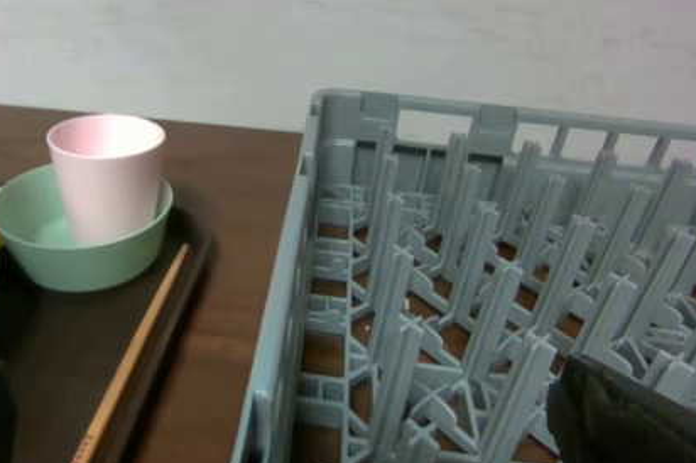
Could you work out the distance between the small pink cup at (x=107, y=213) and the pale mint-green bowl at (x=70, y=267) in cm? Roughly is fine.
4 cm
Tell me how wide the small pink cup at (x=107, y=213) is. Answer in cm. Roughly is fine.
6 cm
